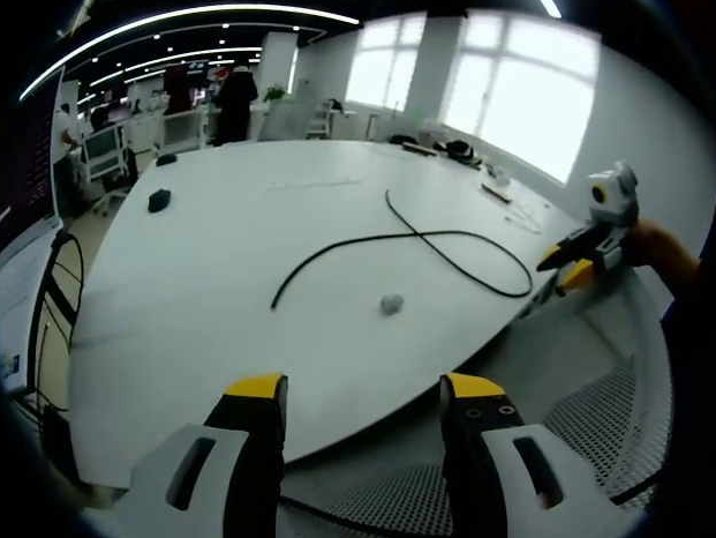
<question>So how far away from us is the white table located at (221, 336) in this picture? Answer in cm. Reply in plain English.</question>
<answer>25.8cm or so.</answer>
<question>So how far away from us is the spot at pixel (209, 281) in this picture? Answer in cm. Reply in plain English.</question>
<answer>31.8cm or so.</answer>
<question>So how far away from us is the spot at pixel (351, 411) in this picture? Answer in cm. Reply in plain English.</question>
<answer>22.3cm or so.</answer>
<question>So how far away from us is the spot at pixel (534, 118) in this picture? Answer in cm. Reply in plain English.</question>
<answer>162.4cm or so.</answer>
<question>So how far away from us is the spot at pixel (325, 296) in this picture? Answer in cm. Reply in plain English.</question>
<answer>34.3cm or so.</answer>
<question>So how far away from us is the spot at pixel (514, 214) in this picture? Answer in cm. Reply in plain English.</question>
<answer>83.5cm or so.</answer>
